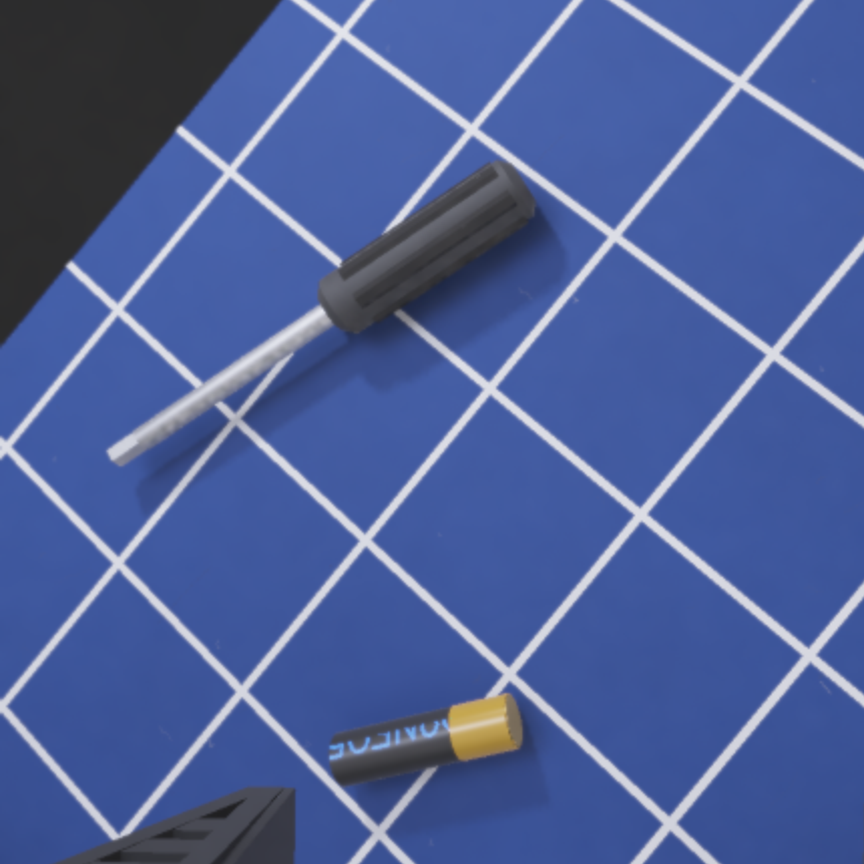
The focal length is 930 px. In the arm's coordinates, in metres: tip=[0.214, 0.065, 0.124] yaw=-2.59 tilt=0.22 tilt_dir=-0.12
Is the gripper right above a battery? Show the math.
Battery: at (426, 740)
Spot straight below the gripper: (666, 701)
Gap right in the picture ≈ -0.061 m
Gap up in the picture ≈ -0.011 m
Picture right, in the arm's axes = (cos(yaw), sin(yaw)) = (cos(-2.59), sin(-2.59)) = (-0.852, -0.524)
Picture up, in the arm's axes = (-sin(yaw), cos(yaw)) = (0.524, -0.852)
Move = gap right · picture right + gap up · picture up = -0.061 · (-0.852, -0.524) + (-0.011) · (0.524, -0.852) = (0.046, 0.041) m
New position = tip + move = (0.214, 0.065) + (0.046, 0.041) = (0.260, 0.106) m
Length of the move = √(0.046² + 0.041²) = 0.062 m
Lined up (within 0.02 m)? 0.062 ≥ 0.02, so no
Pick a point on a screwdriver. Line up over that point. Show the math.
Screwdriver: at (370, 286)
Spot straight below the gripper: (666, 701)
Gap right in the picture ≈ -0.080 m
Gap up in the picture ≈ 0.110 m
Picture right, in the arm's axes = (cos(yaw), sin(yaw)) = (cos(-2.59), sin(-2.59)) = (-0.852, -0.524)
Picture up, in the arm's axes = (-sin(yaw), cos(yaw)) = (0.524, -0.852)
Move = gap right · picture right + gap up · picture up = -0.080 · (-0.852, -0.524) + 0.110 · (0.524, -0.852) = (0.126, -0.052) m
New position = tip + move = (0.214, 0.065) + (0.126, -0.052) = (0.340, 0.013) m
Length of the move = √(0.126² + (-0.052)²) = 0.136 m
Already lined up (within 0.02 m)? 0.136 ≥ 0.02, so no
